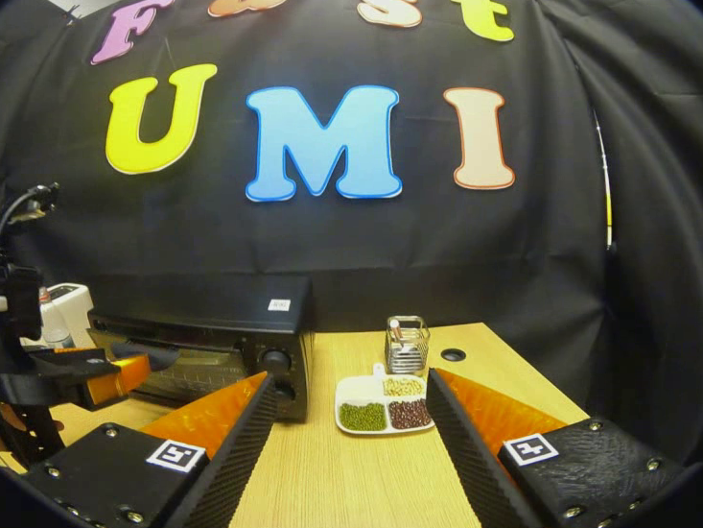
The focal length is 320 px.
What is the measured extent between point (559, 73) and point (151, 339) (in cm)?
118.8

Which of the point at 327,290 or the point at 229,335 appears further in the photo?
the point at 327,290

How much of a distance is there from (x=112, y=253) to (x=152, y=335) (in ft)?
1.552

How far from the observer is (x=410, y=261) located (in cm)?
67.8

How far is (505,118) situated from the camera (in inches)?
24.06

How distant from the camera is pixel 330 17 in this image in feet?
1.718

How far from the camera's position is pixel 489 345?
2.062 ft

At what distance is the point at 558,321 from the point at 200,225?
0.983m

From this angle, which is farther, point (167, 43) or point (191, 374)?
point (167, 43)

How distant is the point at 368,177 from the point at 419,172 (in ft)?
0.376

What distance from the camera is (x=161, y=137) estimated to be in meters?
0.577

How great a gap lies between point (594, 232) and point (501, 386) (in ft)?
1.903

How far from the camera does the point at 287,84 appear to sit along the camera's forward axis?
0.565m

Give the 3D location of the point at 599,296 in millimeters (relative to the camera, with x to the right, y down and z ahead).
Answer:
(756, 123, 706)

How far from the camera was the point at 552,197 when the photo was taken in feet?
2.147

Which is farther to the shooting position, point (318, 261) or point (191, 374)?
point (318, 261)

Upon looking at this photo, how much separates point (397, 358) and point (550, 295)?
1.630ft

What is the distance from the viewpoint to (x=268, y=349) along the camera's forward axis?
369mm

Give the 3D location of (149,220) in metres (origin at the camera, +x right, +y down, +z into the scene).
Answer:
(-0.492, -0.114, 0.625)

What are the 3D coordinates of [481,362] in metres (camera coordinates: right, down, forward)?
(0.267, 0.231, 0.562)

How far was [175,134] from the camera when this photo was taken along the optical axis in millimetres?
577
